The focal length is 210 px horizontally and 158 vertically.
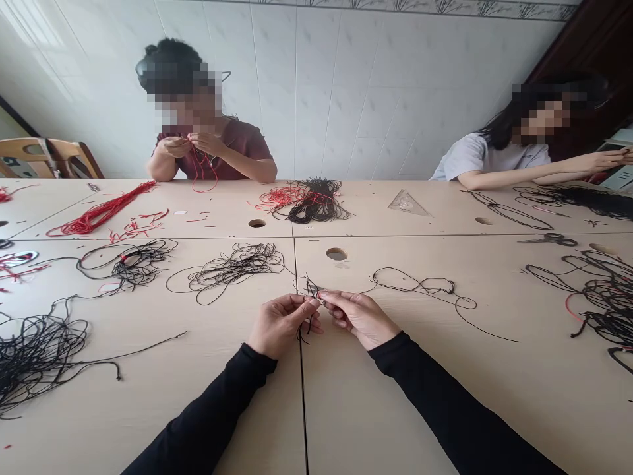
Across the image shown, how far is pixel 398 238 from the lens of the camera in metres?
0.575

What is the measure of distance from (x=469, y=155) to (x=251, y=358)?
1.225 meters

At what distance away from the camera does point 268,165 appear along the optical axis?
0.846 meters

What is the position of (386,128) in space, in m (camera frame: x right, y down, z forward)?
(0.528, -1.100, 1.625)

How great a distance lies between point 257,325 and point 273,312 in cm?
3.0

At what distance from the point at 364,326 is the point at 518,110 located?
122.5cm

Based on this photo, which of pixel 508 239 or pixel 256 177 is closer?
pixel 508 239

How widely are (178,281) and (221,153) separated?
22.68 inches

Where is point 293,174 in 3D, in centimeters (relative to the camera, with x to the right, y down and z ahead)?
(-22.2, -77.8, 193.4)

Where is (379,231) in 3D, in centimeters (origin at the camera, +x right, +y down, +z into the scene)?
(17.4, -2.4, 59.9)

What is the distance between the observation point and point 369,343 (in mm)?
281

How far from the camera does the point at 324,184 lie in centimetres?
88.4

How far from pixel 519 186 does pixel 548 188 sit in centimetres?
11.3

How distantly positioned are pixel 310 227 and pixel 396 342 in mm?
412

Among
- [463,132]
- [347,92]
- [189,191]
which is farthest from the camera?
[463,132]

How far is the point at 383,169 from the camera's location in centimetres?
188.0

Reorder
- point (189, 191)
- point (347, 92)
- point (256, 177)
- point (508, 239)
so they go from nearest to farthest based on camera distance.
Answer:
point (508, 239) → point (189, 191) → point (256, 177) → point (347, 92)

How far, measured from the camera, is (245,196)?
744 mm

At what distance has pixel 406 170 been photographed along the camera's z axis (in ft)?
6.369

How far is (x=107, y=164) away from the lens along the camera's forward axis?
162.7cm

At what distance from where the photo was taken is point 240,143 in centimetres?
80.1

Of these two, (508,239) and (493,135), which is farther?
(493,135)

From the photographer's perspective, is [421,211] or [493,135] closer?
[421,211]
